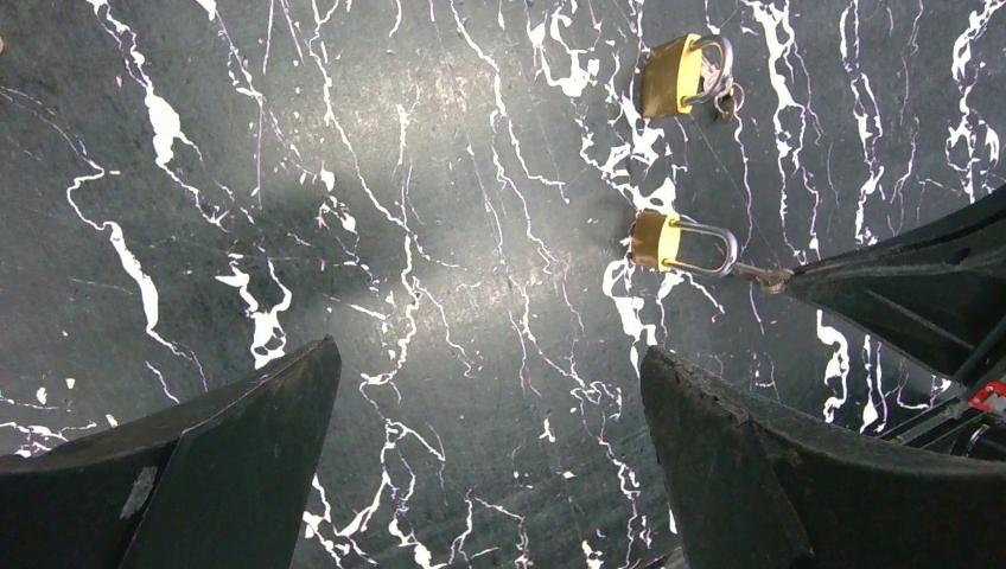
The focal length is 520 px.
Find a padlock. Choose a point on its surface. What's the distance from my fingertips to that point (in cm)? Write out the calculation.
Where the fingertips would meet: at (485, 350), depth ≈ 14.9 cm
Padlock: at (672, 74), depth ≈ 25.1 cm
Ahead = object depth - fingertip depth = 25.1 - 14.9 = 10.2 cm
Right of the fingertips ≈ 9.0 cm
Down from the fingertips ≈ -12.4 cm
Distance = √(ahead² + right² + down²) = √(10.2² + 9.0² + (-12.4)²) = 18.4 cm
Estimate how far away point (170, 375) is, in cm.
23.4
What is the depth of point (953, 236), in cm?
20.9
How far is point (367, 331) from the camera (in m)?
0.257
